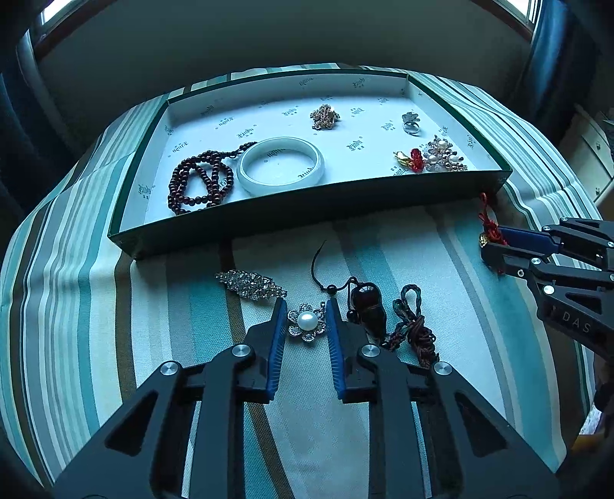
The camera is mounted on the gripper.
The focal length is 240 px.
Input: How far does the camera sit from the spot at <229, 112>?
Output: 239 mm
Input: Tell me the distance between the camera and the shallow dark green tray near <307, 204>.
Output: 137 mm
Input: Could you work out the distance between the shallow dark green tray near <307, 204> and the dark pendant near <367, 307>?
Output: 68 mm
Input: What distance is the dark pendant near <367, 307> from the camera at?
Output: 118 mm
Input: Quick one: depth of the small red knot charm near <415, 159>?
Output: 180 mm
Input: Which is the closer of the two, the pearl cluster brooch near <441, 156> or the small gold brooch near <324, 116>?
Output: the pearl cluster brooch
